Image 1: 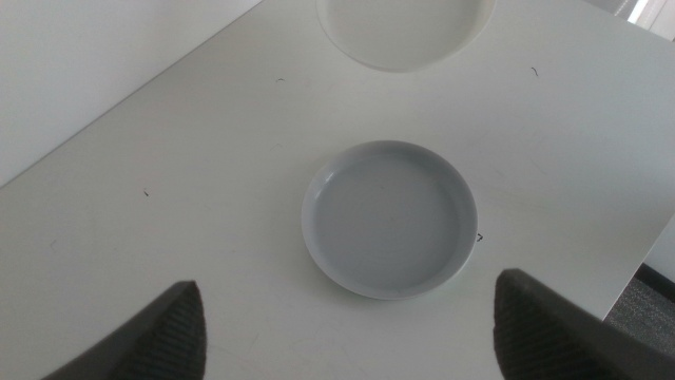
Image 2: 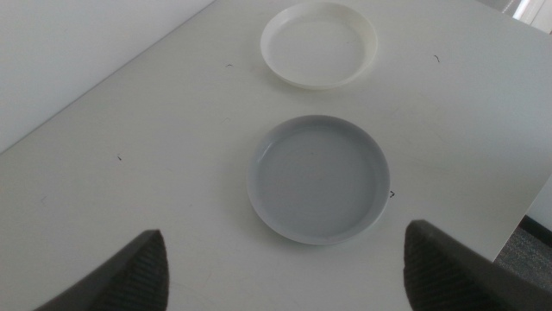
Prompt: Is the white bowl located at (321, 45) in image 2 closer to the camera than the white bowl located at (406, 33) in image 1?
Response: No

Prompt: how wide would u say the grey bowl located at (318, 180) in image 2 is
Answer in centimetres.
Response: ~18.2 centimetres

